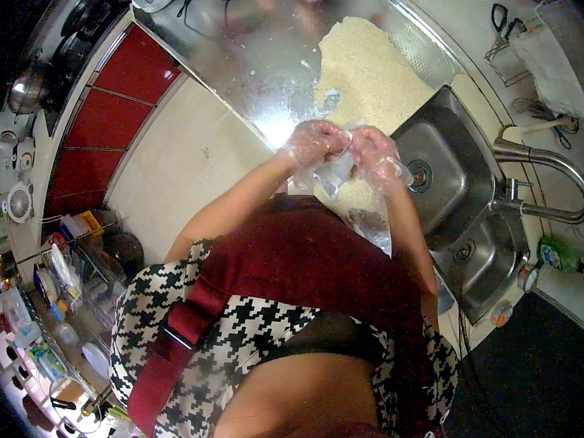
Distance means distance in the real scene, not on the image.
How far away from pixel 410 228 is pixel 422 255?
54 mm

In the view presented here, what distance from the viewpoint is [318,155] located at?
0.325m

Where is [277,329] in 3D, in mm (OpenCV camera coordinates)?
(-13, 94, 175)

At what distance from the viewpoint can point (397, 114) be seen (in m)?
0.452

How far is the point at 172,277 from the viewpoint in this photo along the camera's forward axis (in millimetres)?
202

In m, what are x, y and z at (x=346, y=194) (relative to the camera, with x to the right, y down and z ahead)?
(0.124, -0.056, 0.504)

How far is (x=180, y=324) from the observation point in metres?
0.152

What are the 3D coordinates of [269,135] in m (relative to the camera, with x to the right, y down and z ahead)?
(-0.054, -0.194, 0.499)

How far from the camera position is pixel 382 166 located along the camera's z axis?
0.304 meters

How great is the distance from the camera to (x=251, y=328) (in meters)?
0.171

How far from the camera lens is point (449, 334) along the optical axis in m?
0.551

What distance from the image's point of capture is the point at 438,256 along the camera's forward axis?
0.548m

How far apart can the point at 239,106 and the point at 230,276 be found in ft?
1.458

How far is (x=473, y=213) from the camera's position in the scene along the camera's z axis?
0.643 meters
